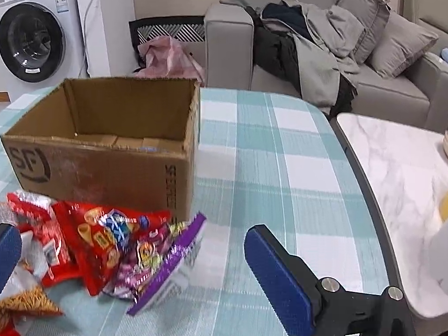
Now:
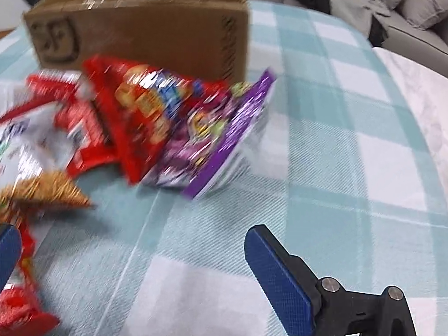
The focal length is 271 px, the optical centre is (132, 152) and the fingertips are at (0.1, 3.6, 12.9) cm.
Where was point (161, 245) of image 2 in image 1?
out of view
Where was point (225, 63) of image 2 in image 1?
[169, 197]
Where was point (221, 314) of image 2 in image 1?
out of view
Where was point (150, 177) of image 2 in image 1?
[107, 289]
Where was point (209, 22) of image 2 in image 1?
[155, 167]
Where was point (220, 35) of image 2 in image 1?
[164, 176]
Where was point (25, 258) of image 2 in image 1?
out of view
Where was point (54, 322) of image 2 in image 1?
out of view
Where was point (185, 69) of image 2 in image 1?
[137, 199]
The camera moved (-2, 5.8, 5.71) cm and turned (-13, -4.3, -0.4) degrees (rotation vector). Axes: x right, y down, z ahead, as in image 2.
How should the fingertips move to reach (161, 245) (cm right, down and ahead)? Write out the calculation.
Same point in image 1: out of view, so can't triangulate
Depth by eye ~ 17.7 cm
Right of the camera ~ 2.0 cm
Down from the camera ~ 6.3 cm
Offset = (right, down, depth) - fingertips = (2.0, 6.3, 17.7) - (0.1, 3.6, 12.9) = (1.9, 2.7, 4.8) cm
Between the fingers? no
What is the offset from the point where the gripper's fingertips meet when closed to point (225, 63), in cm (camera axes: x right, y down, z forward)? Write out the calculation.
Same point in image 1: (169, 197)
Lens distortion: too large to triangulate
Depth by eye ~ 20.9 cm
Right of the camera ~ 7.8 cm
Down from the camera ~ -7.5 cm
Offset = (right, down, depth) - fingertips = (7.8, -7.5, 20.9) - (0.1, 3.6, 12.9) = (7.7, -11.1, 8.0) cm
Between the fingers? no
